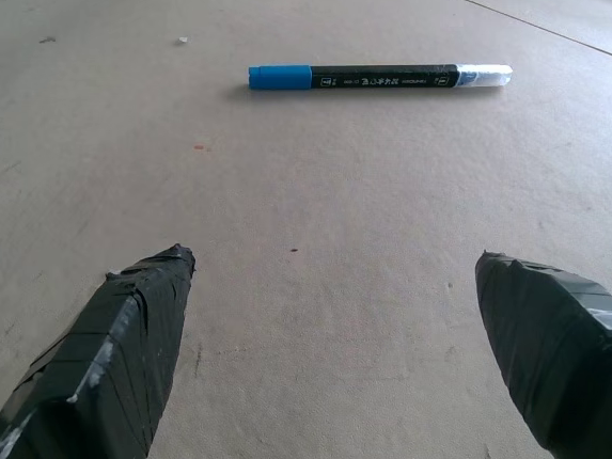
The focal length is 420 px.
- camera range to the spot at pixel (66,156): 0.174 metres.
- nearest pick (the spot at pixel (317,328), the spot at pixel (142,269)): The spot at pixel (142,269).
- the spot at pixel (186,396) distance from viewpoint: 0.121 metres.
